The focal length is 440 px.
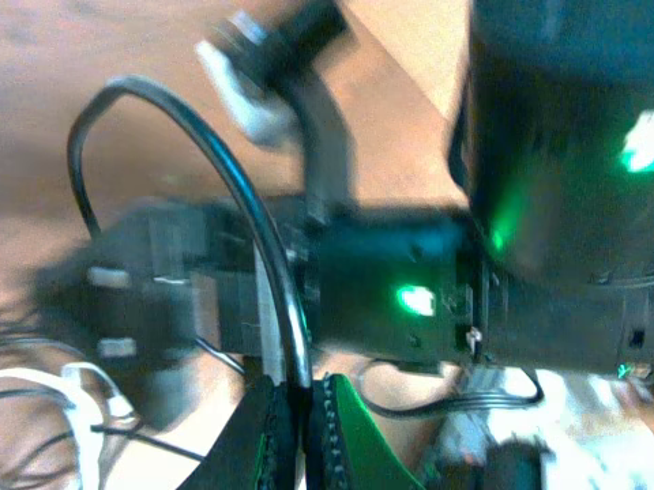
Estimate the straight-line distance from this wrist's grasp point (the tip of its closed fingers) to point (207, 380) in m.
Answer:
0.357

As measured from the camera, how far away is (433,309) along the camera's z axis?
0.434 feet

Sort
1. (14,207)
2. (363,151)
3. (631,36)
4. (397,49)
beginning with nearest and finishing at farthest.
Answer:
(631,36) → (14,207) → (363,151) → (397,49)

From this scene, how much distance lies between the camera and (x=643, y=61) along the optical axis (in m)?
0.064

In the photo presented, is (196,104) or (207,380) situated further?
(196,104)

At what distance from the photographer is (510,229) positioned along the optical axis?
0.327 feet

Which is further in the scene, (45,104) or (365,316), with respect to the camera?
(45,104)

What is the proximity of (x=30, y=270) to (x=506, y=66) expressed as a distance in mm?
419

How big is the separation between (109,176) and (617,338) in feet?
1.488

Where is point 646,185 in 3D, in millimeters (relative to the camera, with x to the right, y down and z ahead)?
(54, -10, 77)

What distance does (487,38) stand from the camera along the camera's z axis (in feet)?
0.245

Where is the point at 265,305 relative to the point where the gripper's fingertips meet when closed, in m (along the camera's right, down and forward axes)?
(-0.012, -0.015, 0.038)

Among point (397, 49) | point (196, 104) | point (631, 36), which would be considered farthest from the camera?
point (397, 49)

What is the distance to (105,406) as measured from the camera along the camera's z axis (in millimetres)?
364

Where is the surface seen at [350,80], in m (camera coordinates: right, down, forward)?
(0.038, -0.270, 0.729)

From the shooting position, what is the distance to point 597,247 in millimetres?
94

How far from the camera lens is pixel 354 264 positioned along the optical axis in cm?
14.0

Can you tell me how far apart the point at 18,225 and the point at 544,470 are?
0.504 m

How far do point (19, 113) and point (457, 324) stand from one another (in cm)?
47.1

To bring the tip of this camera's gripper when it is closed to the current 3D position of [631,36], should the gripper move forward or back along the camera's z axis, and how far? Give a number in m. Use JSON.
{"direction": "back", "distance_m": 0.029}

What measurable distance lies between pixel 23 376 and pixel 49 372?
0.018m

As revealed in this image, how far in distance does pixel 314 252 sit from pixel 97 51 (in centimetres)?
49.0

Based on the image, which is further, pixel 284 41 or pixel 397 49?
pixel 397 49

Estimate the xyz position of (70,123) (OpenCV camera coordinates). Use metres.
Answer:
(-0.268, -0.127, 0.444)

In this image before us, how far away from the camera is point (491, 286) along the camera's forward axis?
12.6 cm

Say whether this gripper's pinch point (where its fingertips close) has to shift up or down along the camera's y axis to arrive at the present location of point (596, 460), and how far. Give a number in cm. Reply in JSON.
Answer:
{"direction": "down", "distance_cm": 13.9}

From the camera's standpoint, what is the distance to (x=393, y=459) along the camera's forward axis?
6.3 centimetres
